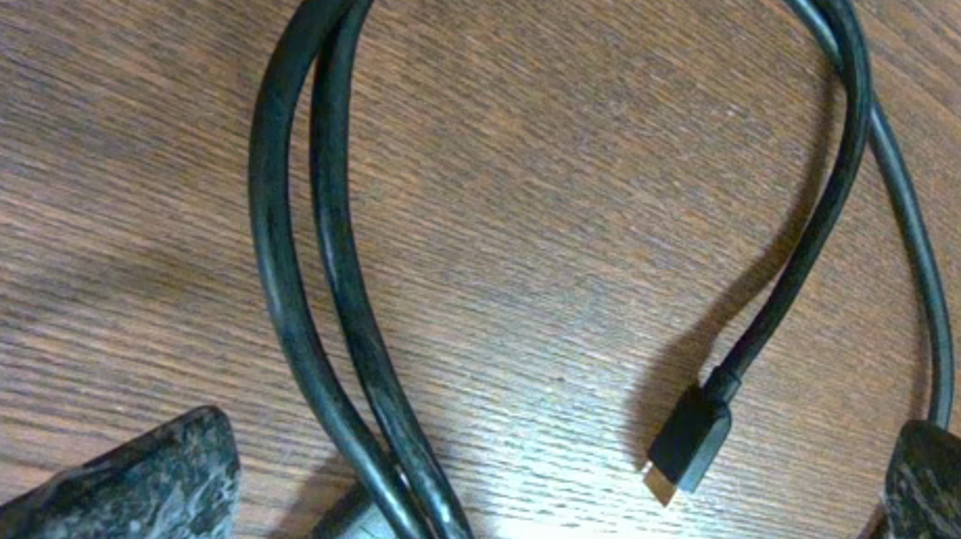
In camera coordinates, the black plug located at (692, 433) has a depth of 16 cm.
